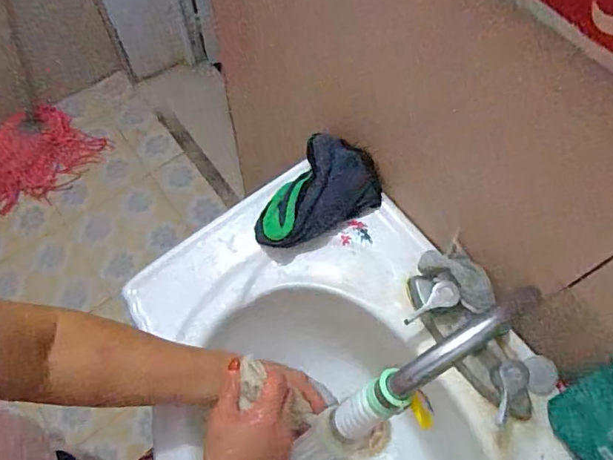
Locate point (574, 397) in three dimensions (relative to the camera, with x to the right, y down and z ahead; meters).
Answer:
(0.256, 0.160, 0.471)

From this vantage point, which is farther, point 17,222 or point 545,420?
point 17,222

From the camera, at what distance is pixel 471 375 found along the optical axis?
52.0 cm

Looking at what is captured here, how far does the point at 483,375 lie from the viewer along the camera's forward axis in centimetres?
51.5

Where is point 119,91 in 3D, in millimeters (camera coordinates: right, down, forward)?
(-618, -455, 1629)

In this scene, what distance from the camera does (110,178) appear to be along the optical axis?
1562 mm

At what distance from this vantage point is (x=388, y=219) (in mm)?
618

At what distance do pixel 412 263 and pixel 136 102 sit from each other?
1.341 m

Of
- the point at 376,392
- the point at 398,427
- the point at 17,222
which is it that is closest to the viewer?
the point at 376,392

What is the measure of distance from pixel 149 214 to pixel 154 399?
45.75 inches

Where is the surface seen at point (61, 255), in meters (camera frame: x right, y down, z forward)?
(-0.730, 0.077, 1.440)

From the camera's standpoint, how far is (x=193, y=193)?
156.9 cm

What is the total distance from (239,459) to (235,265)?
0.790 ft

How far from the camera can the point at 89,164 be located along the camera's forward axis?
156.2 centimetres

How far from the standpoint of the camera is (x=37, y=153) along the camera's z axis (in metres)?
1.531

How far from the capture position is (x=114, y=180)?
1564 mm

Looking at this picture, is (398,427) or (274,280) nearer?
(274,280)

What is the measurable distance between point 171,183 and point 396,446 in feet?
3.830

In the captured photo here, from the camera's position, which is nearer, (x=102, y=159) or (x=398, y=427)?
(x=398, y=427)

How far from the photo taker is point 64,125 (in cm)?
157.1

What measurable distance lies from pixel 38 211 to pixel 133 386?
48.98 inches

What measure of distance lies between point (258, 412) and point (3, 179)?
139.8 centimetres

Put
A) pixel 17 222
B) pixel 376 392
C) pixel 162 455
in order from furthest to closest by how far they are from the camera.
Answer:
pixel 17 222 > pixel 162 455 > pixel 376 392
